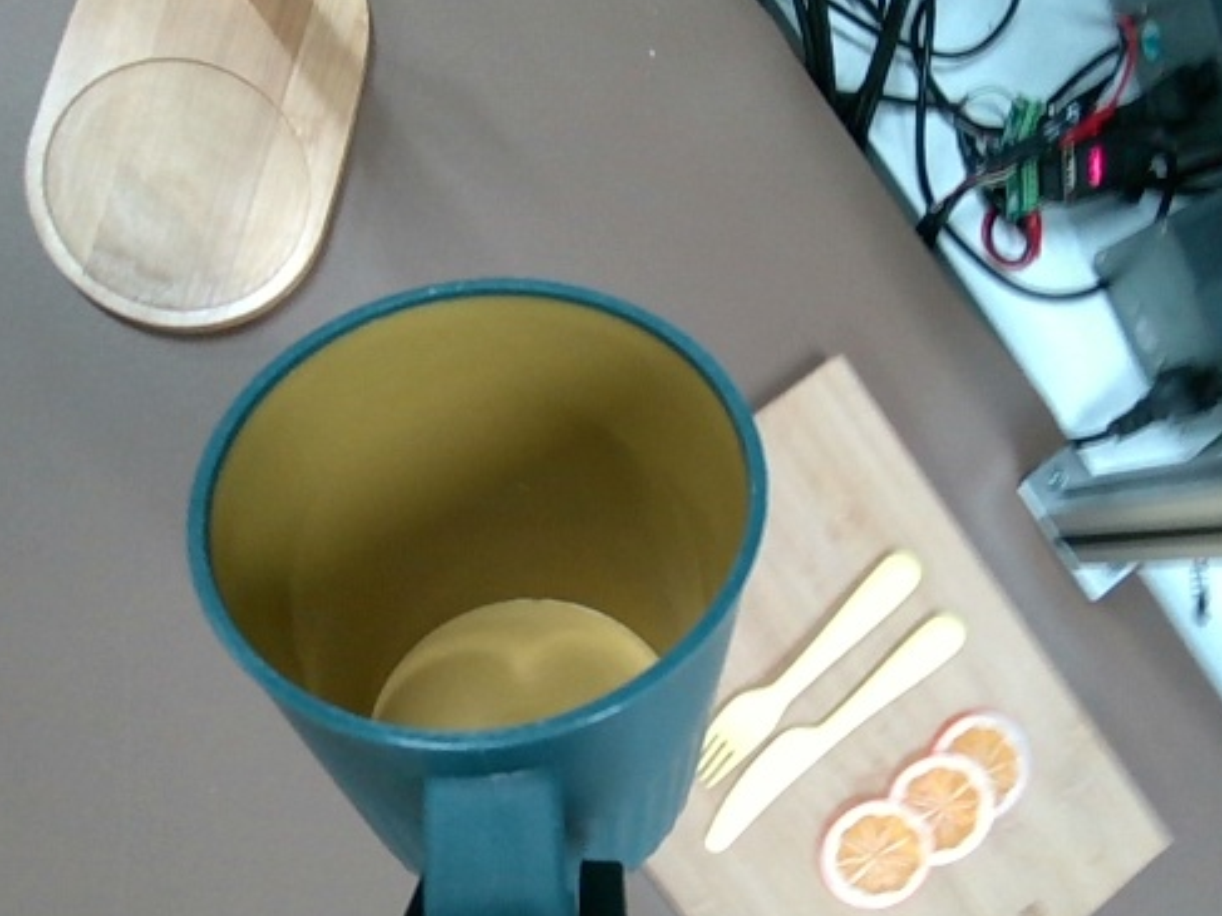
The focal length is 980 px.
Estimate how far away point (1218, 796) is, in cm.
56.0
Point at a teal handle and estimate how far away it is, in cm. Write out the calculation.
Pixel: (500, 867)
Edge pixels: (425, 910), (575, 910)
Span in pixels = 575 − 425 = 150 px
Actual span ≈ 1.9 cm
Distance = focal length × actual span / span in pixels = 980 × 1.9 / 150 = 12.4 cm
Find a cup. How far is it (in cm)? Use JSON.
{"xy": [478, 513], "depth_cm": 19.5}
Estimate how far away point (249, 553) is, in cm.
14.9
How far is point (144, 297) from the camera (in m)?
0.453
